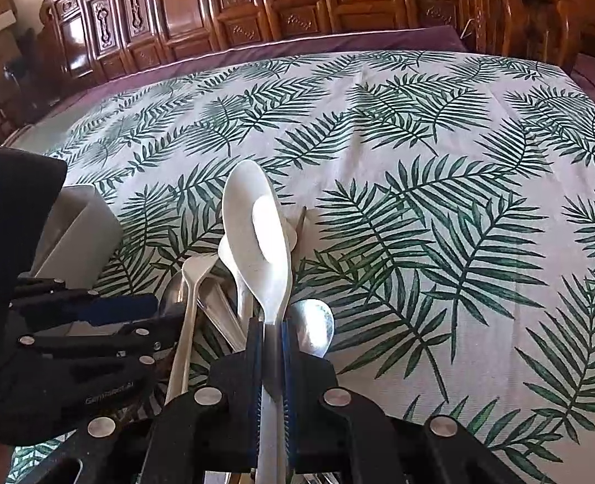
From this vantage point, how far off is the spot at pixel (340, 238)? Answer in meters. 0.24 meters.
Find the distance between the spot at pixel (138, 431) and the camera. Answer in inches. 3 inches.
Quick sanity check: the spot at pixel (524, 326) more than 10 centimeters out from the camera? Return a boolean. True
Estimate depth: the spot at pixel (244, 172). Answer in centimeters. 16 centimeters.
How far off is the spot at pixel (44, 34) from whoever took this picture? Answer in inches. 50 inches.
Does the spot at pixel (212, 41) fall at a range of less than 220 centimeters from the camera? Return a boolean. True
